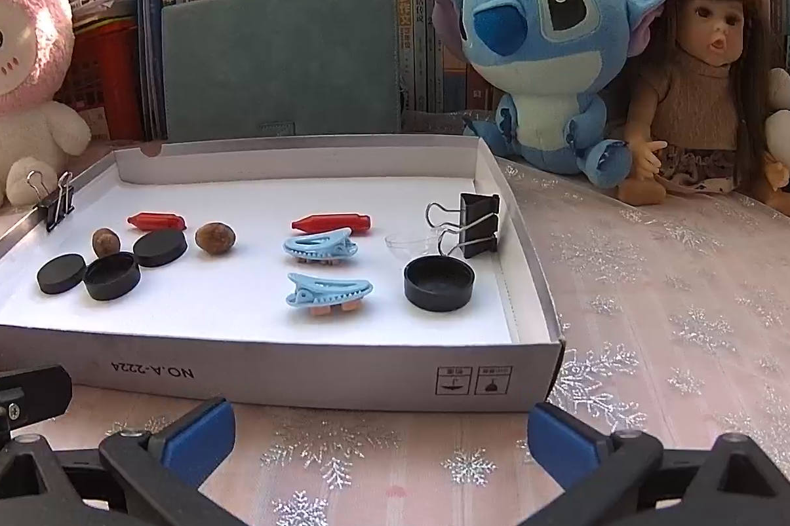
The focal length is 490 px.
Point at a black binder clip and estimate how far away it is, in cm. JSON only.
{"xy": [476, 216], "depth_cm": 25.5}
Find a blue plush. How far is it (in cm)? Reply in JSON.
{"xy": [546, 27], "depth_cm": 29.4}
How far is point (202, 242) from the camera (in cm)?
26.5
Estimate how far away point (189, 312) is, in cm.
22.9
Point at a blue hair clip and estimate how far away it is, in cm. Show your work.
Location: (320, 296)
Edges: (293, 292), (362, 299)
Size in pixels = √((362 − 293)² + (299 − 292)²) = 69 px
Real size ≈ 3.2 cm
Distance = focal length × real size ÷ size in pixels = 490 × 3.2 ÷ 69 = 22.7 cm
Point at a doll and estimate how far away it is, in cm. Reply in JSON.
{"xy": [695, 136], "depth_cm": 34.9}
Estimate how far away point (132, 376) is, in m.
0.176
